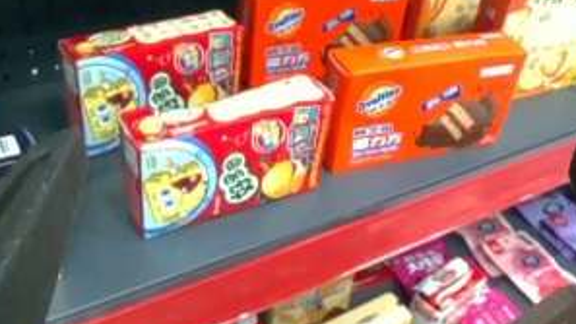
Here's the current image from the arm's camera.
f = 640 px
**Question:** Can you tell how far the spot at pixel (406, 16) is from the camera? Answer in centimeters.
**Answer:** Somewhere near 69.9 centimeters.

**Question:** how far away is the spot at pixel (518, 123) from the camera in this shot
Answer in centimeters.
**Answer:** The camera is 63.1 centimeters from the spot at pixel (518, 123).

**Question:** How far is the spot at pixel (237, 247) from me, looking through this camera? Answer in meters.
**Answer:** It's about 0.469 meters away.

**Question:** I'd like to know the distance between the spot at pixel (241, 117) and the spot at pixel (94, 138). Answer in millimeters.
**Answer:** About 159 millimeters apart.

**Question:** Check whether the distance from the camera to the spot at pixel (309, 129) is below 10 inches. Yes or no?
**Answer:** no

